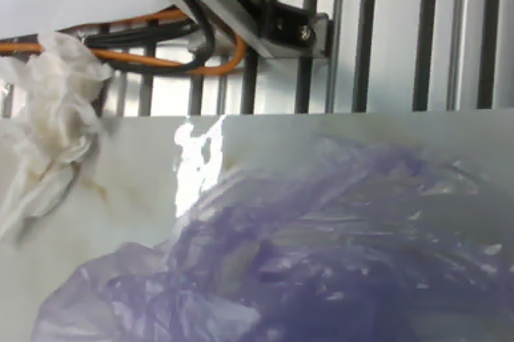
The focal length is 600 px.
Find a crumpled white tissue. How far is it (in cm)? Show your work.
Pixel: (49, 128)
Endpoints: (51, 33), (54, 208)
Size in the image = √((54 - 51)² + (208 - 33)²) = 175 px
Physical size ≈ 12.6 cm
Depth = focal length · physical size / size in the image = 600 · 12.6 / 175 = 43.2 cm
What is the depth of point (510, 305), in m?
0.323
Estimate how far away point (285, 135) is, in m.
0.406
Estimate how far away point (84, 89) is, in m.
0.432
